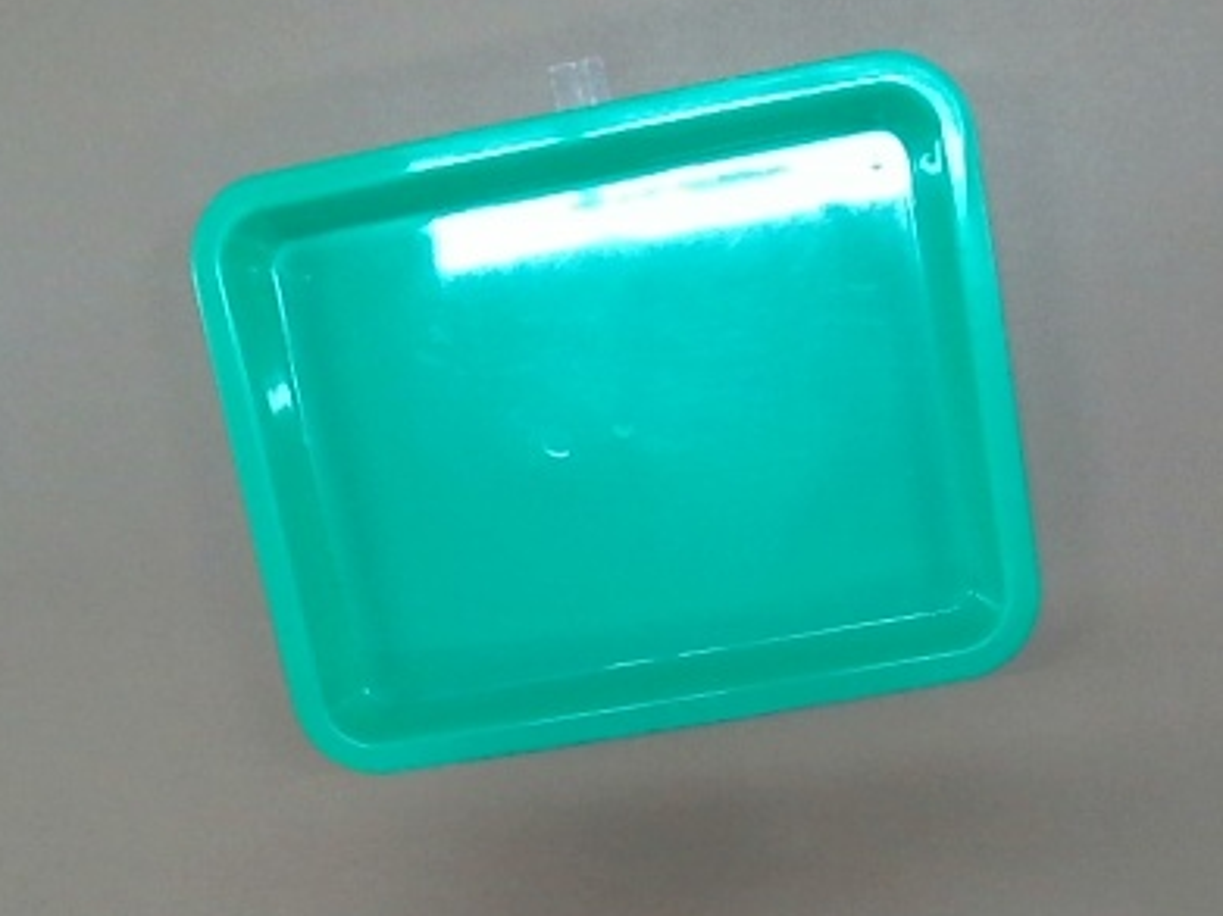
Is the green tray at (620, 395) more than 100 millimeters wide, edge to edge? Yes.
